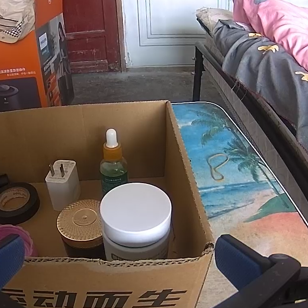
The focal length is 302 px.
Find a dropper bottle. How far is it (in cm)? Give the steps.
Pixel: (113, 165)
Endpoints: (100, 162), (125, 160)
Size in pixels = sqrt((125 - 100)**2 + (162 - 160)**2) = 25 px
True size ~ 2.7 cm
Depth = focal length * true size / size in pixels = 302 * 2.7 / 25 = 32.6 cm
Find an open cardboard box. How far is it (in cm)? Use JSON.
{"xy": [191, 275], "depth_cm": 18.3}
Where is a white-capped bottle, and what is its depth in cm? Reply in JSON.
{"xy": [135, 221], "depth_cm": 20.0}
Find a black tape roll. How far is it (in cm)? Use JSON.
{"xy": [14, 203], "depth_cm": 36.2}
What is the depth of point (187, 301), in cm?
21.0
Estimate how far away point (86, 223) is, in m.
0.283
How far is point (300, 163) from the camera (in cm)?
53.9
